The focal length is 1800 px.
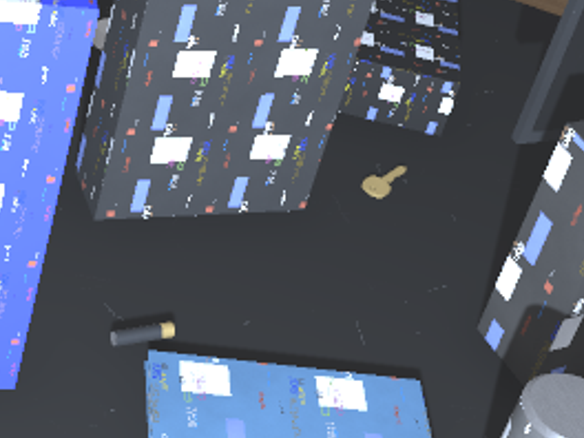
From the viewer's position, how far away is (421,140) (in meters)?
1.49

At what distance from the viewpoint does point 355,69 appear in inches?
57.54

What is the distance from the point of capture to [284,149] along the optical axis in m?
1.33

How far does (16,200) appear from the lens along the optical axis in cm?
105.6

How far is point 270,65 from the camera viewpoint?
49.82 inches
